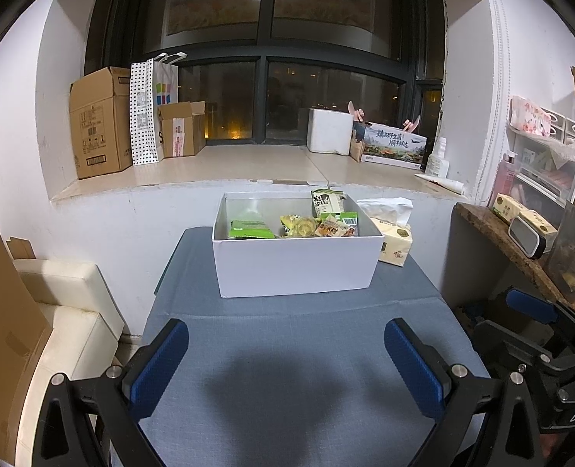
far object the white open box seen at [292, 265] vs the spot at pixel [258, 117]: The spot at pixel [258, 117]
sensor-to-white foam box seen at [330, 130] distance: 34.4 inches
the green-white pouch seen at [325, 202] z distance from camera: 20.6 inches
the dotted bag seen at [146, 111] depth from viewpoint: 25.6 inches
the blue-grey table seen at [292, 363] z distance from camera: 11.9 inches
